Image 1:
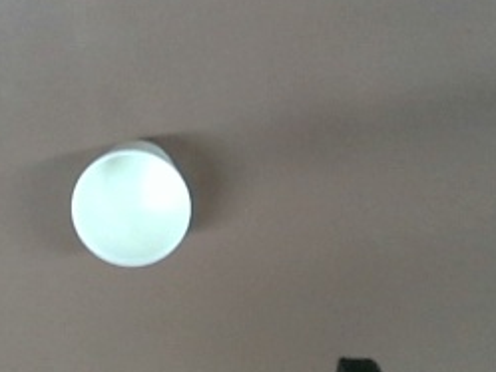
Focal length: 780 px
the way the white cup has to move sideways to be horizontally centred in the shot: right.
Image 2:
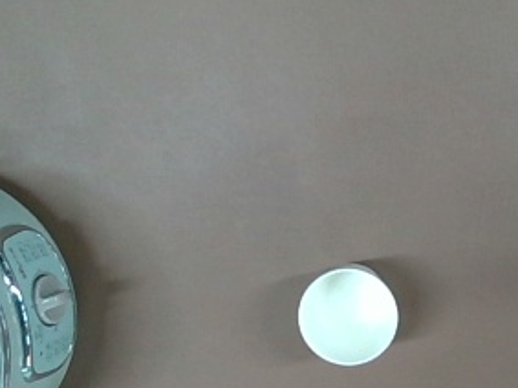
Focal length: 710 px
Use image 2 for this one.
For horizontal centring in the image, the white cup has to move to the left.
